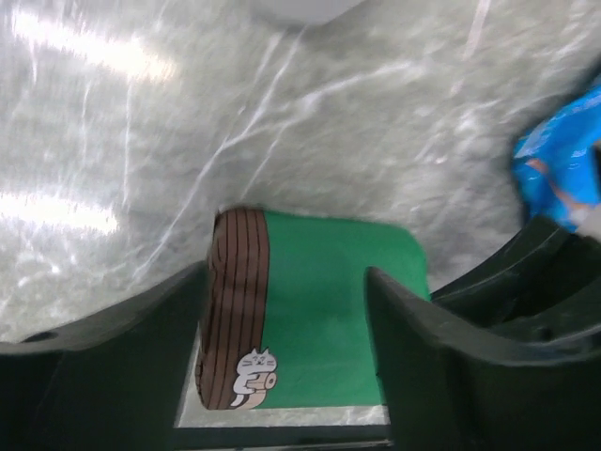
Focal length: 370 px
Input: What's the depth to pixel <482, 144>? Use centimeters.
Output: Approximately 30.8 cm.
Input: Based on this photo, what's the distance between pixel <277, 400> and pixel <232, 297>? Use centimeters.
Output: Approximately 6.3 cm.
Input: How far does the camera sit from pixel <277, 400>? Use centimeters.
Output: Approximately 18.1 cm.
